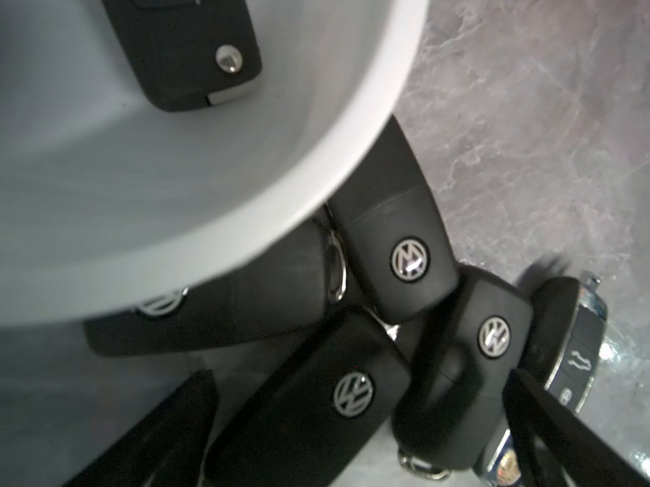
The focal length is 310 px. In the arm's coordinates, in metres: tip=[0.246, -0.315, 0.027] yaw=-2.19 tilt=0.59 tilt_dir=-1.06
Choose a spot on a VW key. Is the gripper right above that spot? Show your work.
VW key: at (349, 392)
Spot straight below the gripper: (366, 386)
Gap right in the image ≈ -0.006 m
Gap up in the image ≈ 0.000 m
Image right, in the arm's axes = (cos(yaw), sin(yaw)) = (cos(-2.19), sin(-2.19)) = (-0.580, -0.814)
Image up, in the arm's axes = (-sin(yaw), cos(yaw)) = (0.814, -0.580)
Move = gap right × image right + gap up × image up = -0.006 × (-0.580, -0.814) + 0.000 × (0.814, -0.580) = (0.003, 0.005) m
Goal = tip + move = (0.246, -0.315) + (0.003, 0.005) = (0.249, -0.310) m
Length of the move = √(0.003² + 0.005²) = 0.006 m
Lined up (within 0.02 m)? 0.006 < 0.02, so yes
